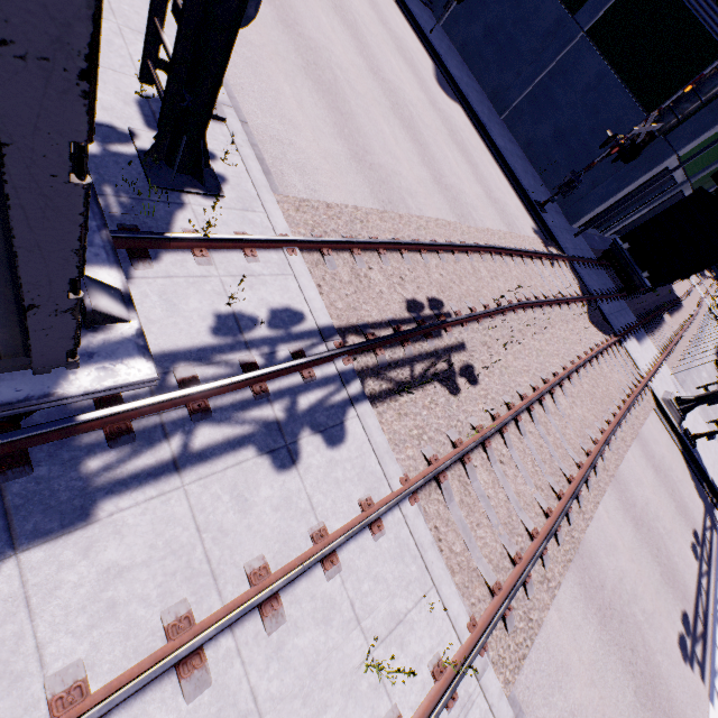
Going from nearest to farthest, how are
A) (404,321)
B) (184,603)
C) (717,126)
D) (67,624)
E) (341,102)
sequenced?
(67,624) < (184,603) < (404,321) < (341,102) < (717,126)

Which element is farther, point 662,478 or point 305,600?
point 662,478

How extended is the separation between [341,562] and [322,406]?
76.7 inches

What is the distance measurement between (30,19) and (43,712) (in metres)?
4.00

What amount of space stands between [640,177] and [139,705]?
24.4m

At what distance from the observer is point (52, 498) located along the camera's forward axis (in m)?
3.05

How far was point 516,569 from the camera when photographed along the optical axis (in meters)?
5.89

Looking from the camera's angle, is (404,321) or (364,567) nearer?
(364,567)

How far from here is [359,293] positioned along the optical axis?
266 inches

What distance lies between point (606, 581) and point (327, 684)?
714 cm

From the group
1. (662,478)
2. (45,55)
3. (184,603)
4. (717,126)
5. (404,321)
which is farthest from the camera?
(717,126)

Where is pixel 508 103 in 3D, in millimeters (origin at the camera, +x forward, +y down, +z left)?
(21156, -15041, -8826)

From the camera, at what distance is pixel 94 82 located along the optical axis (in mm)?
966

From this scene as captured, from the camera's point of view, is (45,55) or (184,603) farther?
(184,603)

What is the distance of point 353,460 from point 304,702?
249 cm

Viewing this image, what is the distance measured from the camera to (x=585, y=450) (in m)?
9.34

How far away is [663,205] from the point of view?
27188 millimetres

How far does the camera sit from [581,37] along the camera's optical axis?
1842cm

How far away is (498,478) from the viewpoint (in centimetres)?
680

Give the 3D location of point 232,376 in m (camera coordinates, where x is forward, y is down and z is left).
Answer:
(4.29, 0.21, 1.51)

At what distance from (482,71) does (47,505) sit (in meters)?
28.7

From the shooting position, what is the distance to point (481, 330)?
9.06m

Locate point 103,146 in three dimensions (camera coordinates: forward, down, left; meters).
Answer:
(4.82, -2.86, 3.43)
